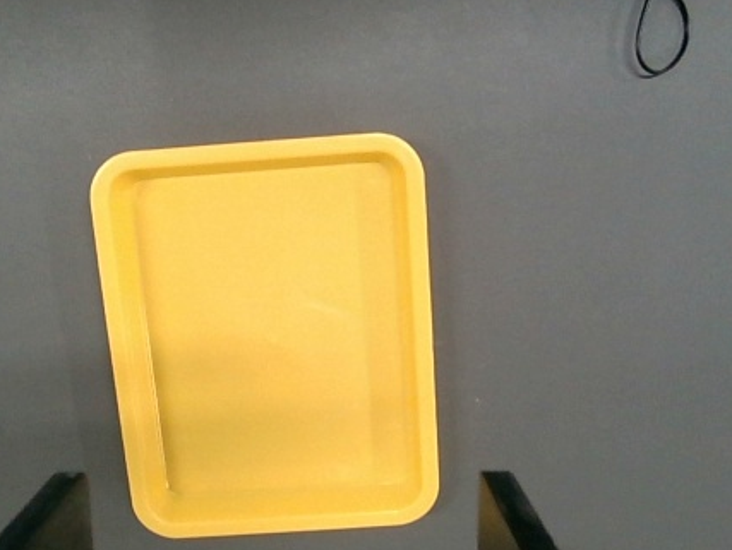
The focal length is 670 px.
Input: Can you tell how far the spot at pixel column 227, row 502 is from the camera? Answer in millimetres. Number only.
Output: 591
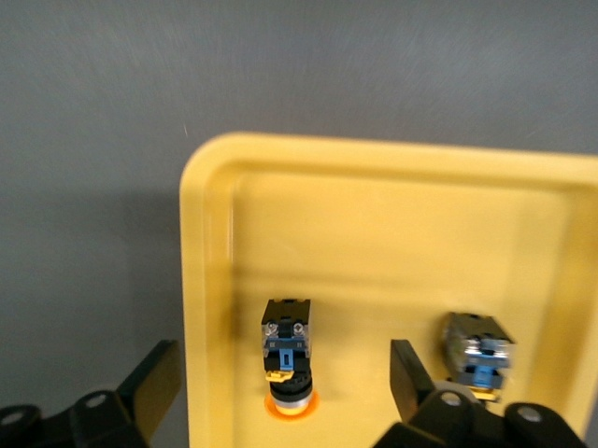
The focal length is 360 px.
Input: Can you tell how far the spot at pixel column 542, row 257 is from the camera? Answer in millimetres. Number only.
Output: 237
